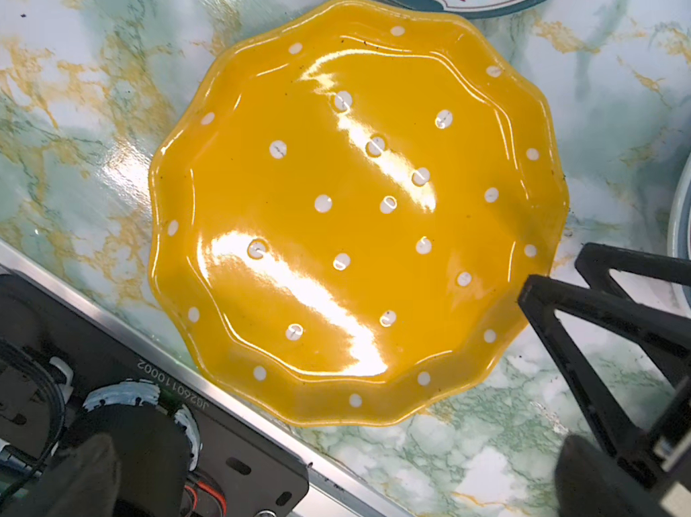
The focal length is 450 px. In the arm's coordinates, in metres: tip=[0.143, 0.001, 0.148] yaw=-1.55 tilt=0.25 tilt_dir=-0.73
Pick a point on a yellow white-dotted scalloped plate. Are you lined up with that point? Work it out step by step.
Yellow white-dotted scalloped plate: at (350, 218)
Going straight down, the gripper lands at: (278, 233)
Gap right in the image: about 0.037 m
Gap up in the image: about 0.006 m
Image right, in the arm's axes = (cos(yaw), sin(yaw)) = (cos(-1.55), sin(-1.55)) = (0.021, -1.000)
Image up, in the arm's axes = (-sin(yaw), cos(yaw)) = (1.000, 0.021)
Move = gap right * image right + gap up * image up = 0.037 * (0.021, -1.000) + 0.006 * (1.000, 0.021) = (0.007, -0.037) m
Goal = tip + move = (0.143, 0.001) + (0.007, -0.037) = (0.150, -0.036) m
Distance to move = sqrt(0.007^2 + (-0.037)^2) = 0.038 m
Lined up (within 0.02 m)? 0.038 >= 0.02, so no
